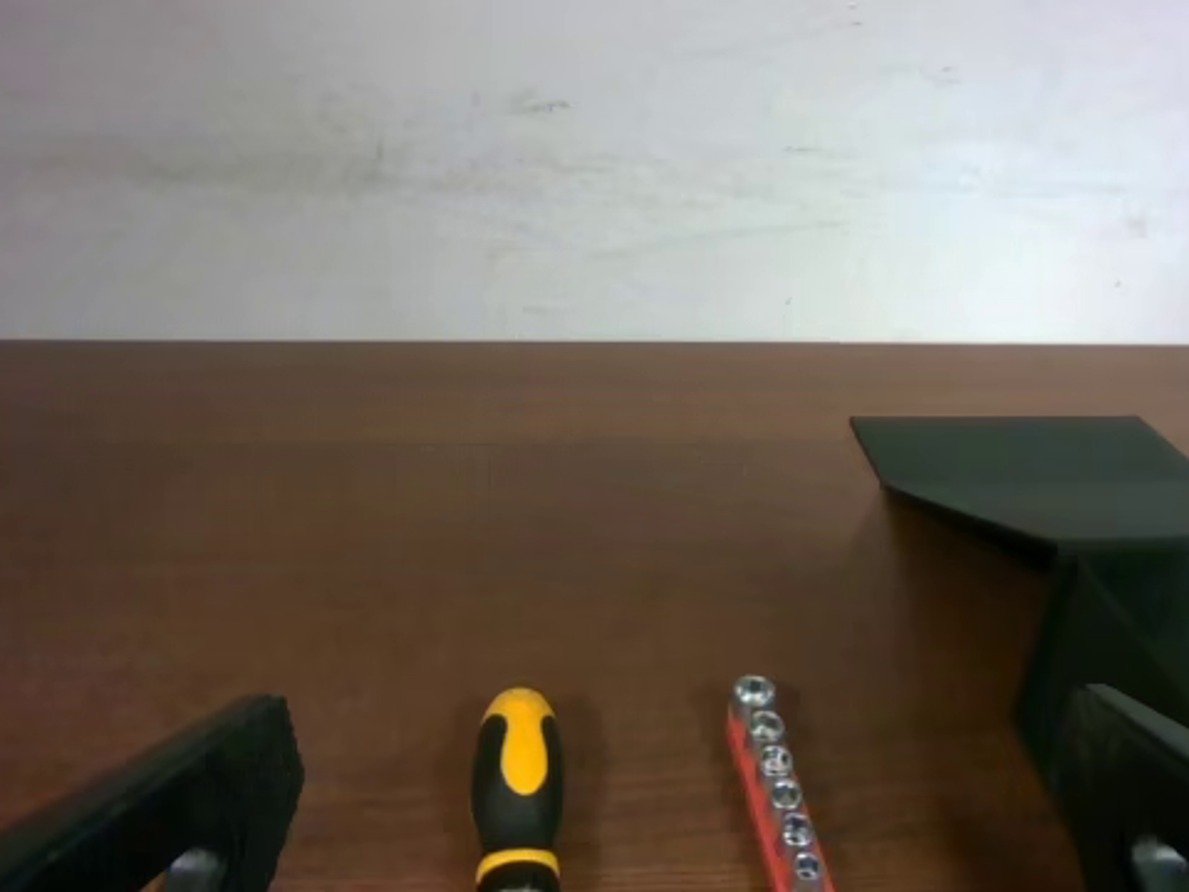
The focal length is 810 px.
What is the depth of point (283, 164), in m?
0.531
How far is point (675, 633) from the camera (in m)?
0.351
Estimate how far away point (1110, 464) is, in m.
0.493
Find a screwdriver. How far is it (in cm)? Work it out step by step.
Position in the image: (518, 776)
Edges: (471, 790), (561, 790)
Span in the image = 561 - 471 = 90 px
True span ≈ 2.8 cm
Distance from the camera = focal length · true span / span in the image = 810 · 2.8 / 90 = 25.2 cm
